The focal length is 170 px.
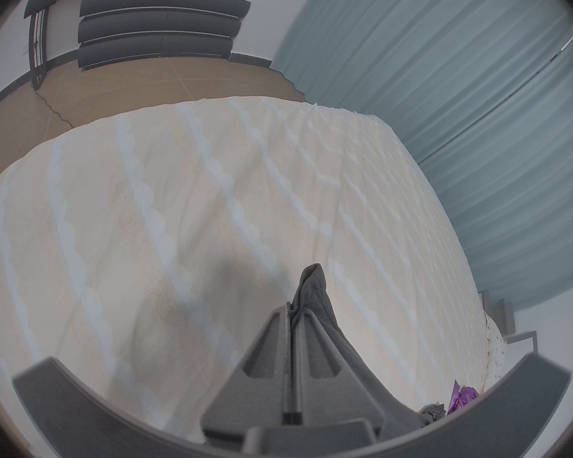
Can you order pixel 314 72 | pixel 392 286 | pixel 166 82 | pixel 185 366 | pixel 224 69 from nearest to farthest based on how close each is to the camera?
pixel 185 366
pixel 392 286
pixel 166 82
pixel 224 69
pixel 314 72

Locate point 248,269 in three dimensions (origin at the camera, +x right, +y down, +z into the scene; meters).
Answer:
(-0.033, 0.035, 0.148)

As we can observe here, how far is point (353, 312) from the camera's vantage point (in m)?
0.186

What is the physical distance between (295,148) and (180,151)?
162 mm

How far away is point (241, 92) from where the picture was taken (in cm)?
98.0

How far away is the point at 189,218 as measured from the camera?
13.6 centimetres

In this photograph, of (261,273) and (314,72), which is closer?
(261,273)

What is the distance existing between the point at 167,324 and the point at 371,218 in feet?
0.998

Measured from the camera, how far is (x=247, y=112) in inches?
8.68

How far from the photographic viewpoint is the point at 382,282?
0.232 meters

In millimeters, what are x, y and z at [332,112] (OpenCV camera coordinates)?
(120, -305, 392)

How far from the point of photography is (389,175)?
42.6 centimetres

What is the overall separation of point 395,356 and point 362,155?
1.330 feet

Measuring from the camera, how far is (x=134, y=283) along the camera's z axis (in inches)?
3.85

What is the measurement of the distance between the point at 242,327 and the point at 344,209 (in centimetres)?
20.2

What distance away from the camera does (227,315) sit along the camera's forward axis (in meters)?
0.126

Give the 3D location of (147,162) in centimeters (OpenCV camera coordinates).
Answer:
(-12.9, -5.9, 12.8)

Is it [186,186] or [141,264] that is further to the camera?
[186,186]

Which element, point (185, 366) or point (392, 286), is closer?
point (185, 366)

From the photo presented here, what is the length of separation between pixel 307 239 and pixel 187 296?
128 mm

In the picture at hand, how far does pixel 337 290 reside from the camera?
186mm

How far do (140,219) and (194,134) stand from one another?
109mm

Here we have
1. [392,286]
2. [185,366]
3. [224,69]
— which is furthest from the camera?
[224,69]
